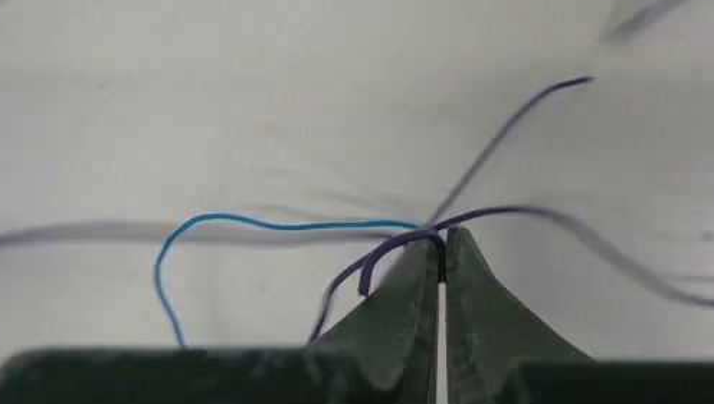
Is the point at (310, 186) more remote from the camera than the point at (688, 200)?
yes
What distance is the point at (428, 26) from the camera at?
0.22m
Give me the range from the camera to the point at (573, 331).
0.20m
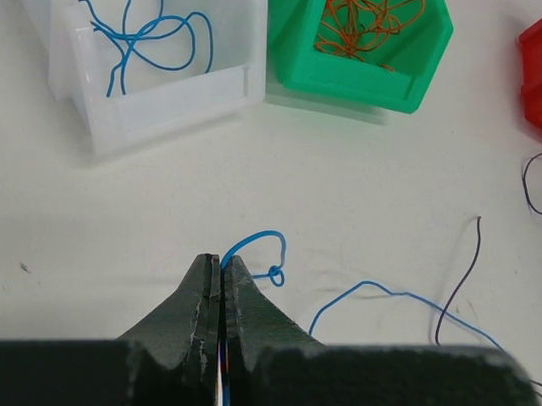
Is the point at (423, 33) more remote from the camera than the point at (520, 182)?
no
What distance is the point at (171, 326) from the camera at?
0.08m
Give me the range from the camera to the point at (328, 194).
0.33m
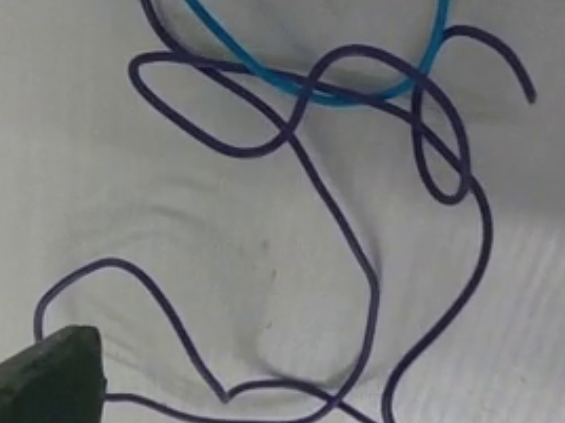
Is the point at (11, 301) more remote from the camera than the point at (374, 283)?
yes
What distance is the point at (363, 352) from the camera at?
0.19m
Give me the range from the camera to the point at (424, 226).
0.18m
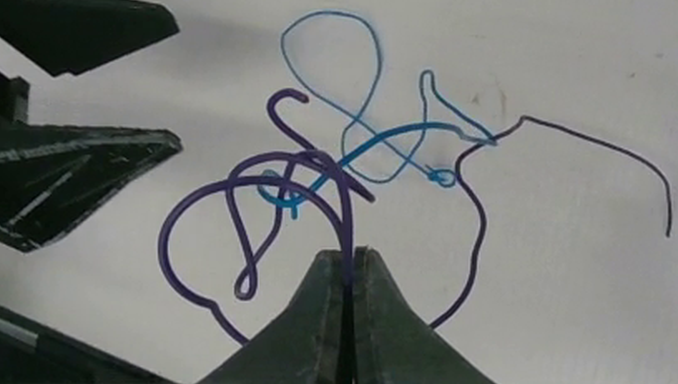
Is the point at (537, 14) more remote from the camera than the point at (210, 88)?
no
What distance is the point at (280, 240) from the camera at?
0.47m
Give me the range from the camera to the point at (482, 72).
0.41m
